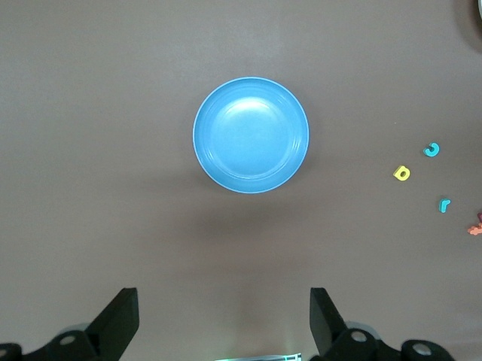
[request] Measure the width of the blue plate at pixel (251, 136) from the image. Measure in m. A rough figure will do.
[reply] approx. 0.20m
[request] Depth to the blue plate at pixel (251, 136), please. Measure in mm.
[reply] approx. 515mm
